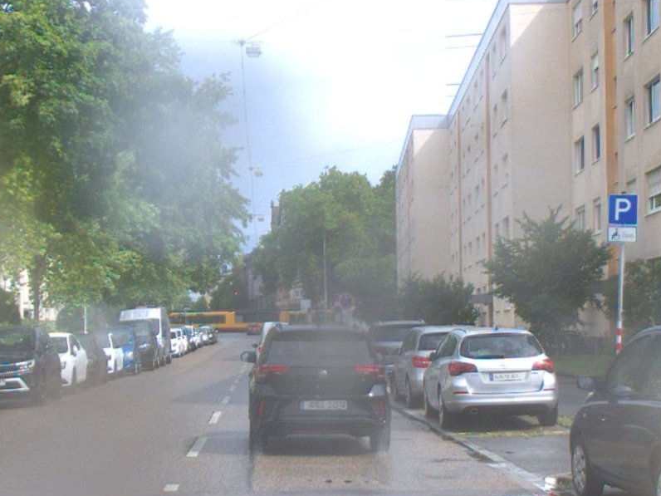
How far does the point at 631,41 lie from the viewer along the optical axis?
47326mm

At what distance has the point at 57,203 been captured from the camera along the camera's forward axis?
37.4 meters

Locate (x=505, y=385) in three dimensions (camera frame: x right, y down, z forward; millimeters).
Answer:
(2592, 1936, 19798)

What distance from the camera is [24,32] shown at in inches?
1146

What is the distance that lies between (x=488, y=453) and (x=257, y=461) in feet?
9.72

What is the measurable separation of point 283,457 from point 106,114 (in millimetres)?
13534

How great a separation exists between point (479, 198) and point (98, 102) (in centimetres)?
4505

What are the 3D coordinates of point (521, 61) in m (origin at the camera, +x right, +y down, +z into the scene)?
(8.51, -7.89, 60.09)

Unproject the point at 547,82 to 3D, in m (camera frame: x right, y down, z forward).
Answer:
(9.66, -6.99, 60.02)

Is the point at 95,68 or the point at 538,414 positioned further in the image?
the point at 95,68

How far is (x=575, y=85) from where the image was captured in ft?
193

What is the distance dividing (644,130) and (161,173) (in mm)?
18929

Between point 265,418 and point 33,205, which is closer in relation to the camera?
point 265,418

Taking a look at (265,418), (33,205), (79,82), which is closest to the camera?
(265,418)

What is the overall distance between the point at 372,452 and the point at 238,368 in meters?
2.00

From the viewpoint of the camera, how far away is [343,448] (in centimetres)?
1717

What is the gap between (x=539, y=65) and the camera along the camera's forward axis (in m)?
60.0

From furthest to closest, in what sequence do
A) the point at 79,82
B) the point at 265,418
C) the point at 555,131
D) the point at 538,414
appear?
1. the point at 555,131
2. the point at 79,82
3. the point at 538,414
4. the point at 265,418

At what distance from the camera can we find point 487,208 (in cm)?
7057

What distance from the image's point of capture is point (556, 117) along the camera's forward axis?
59960 millimetres

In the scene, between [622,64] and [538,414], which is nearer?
[538,414]

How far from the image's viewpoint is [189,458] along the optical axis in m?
15.5

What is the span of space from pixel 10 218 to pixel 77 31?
16032 mm
